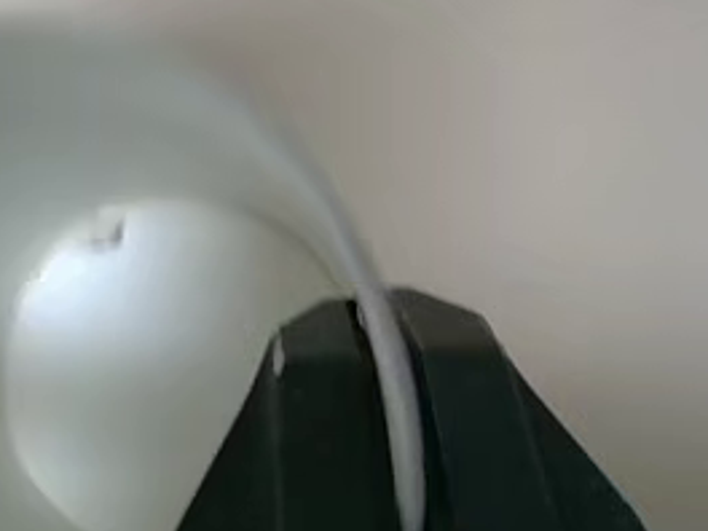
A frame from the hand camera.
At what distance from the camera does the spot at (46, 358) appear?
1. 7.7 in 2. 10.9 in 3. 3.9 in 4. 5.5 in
4. 5.5 in
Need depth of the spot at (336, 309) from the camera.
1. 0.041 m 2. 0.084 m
2. 0.084 m
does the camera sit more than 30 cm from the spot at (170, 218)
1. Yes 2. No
2. No
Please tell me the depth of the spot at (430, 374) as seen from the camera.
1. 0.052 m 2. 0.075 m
2. 0.075 m
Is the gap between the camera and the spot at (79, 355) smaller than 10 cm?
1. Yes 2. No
2. No
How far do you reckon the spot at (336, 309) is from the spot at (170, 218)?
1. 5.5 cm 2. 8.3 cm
1. 5.5 cm
